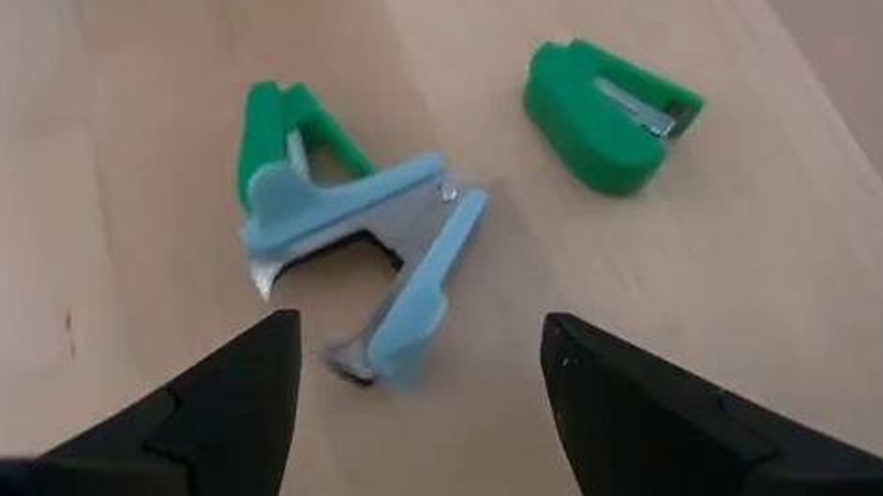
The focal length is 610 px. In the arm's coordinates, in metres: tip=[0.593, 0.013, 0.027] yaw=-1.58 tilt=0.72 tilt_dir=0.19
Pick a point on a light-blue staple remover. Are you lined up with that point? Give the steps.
Light-blue staple remover: at (418, 301)
Going straight down, the gripper lands at: (441, 366)
Offset right in the image ≈ -0.003 m
Offset up in the image ≈ 0.011 m
Image right, in the arm's axes = (cos(yaw), sin(yaw)) = (cos(-1.58), sin(-1.58)) = (-0.009, -1.000)
Image up, in the arm's axes = (-sin(yaw), cos(yaw)) = (1.000, -0.009)
Move = offset right * image right + offset up * image up = -0.003 * (-0.009, -1.000) + 0.011 * (1.000, -0.009) = (0.011, 0.003) m
New position = tip + move = (0.593, 0.013) + (0.011, 0.003) = (0.604, 0.016) m
Distance to move = sqrt(0.011^2 + 0.003^2) = 0.011 m
Lined up (within 0.02 m)? 0.011 < 0.02, so yes
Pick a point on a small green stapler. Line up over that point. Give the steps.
Small green stapler: at (608, 112)
Going straight down, the gripper lands at: (441, 366)
Offset right in the image ≈ 0.042 m
Offset up in the image ≈ 0.053 m
Image right, in the arm's axes = (cos(yaw), sin(yaw)) = (cos(-1.58), sin(-1.58)) = (-0.009, -1.000)
Image up, in the arm's axes = (-sin(yaw), cos(yaw)) = (1.000, -0.009)
Move = offset right * image right + offset up * image up = 0.042 * (-0.009, -1.000) + 0.053 * (1.000, -0.009) = (0.053, -0.042) m
New position = tip + move = (0.593, 0.013) + (0.053, -0.042) = (0.646, -0.029) m
Distance to move = sqrt(0.053^2 + (-0.042)^2) = 0.068 m
Lined up already (within 0.02 m)? 0.068 >= 0.02, so no
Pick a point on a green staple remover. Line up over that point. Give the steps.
Green staple remover: at (284, 135)
Going straight down, the gripper lands at: (441, 366)
Offset right in the image ≈ -0.034 m
Offset up in the image ≈ 0.054 m
Image right, in the arm's axes = (cos(yaw), sin(yaw)) = (cos(-1.58), sin(-1.58)) = (-0.009, -1.000)
Image up, in the arm's axes = (-sin(yaw), cos(yaw)) = (1.000, -0.009)
Move = offset right * image right + offset up * image up = -0.034 * (-0.009, -1.000) + 0.054 * (1.000, -0.009) = (0.054, 0.034) m
New position = tip + move = (0.593, 0.013) + (0.054, 0.034) = (0.647, 0.047) m
Distance to move = sqrt(0.054^2 + 0.034^2) = 0.064 m
Lined up already (within 0.02 m)? 0.064 >= 0.02, so no
